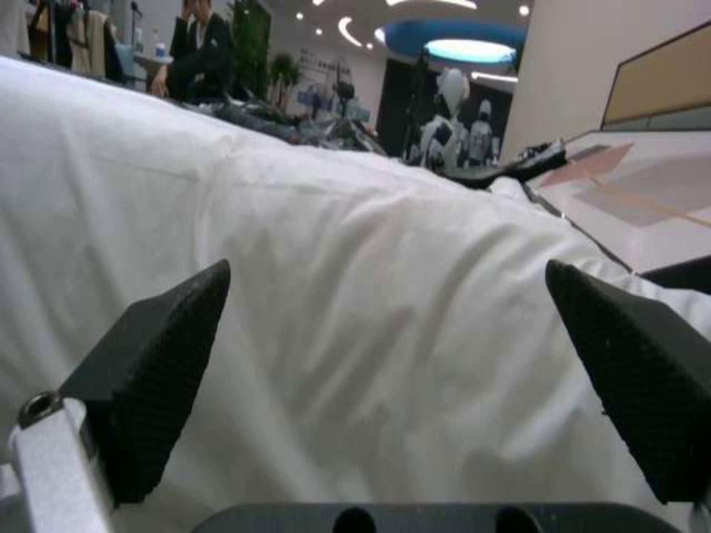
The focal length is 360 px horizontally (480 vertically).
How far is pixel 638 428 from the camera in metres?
0.09

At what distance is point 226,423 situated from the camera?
26.7 centimetres

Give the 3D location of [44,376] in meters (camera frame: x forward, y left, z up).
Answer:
(0.305, 0.271, -0.073)

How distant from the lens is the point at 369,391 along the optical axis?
25.1 centimetres

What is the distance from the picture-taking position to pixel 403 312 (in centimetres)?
25.4

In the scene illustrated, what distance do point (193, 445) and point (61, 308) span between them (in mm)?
150

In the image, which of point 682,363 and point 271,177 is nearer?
point 682,363

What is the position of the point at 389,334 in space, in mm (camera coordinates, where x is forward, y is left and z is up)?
(252, -21, -38)

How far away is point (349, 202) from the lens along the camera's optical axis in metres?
0.27

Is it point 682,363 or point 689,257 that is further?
point 689,257

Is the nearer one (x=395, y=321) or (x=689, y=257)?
(x=395, y=321)

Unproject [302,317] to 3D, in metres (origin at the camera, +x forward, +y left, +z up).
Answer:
(0.262, 0.042, -0.029)

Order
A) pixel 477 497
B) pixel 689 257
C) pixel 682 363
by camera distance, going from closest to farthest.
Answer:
1. pixel 682 363
2. pixel 477 497
3. pixel 689 257

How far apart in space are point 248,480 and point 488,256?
0.21 metres

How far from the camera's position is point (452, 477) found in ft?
0.79

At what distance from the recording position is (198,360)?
0.327ft

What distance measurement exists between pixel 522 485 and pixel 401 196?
0.556ft

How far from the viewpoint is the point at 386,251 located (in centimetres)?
26.3

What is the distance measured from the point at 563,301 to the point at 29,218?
394 mm

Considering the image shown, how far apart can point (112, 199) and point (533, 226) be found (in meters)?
0.34

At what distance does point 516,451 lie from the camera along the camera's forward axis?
23.6cm

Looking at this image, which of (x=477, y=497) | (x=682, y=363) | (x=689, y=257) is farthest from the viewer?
(x=689, y=257)

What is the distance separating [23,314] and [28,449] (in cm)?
34.0
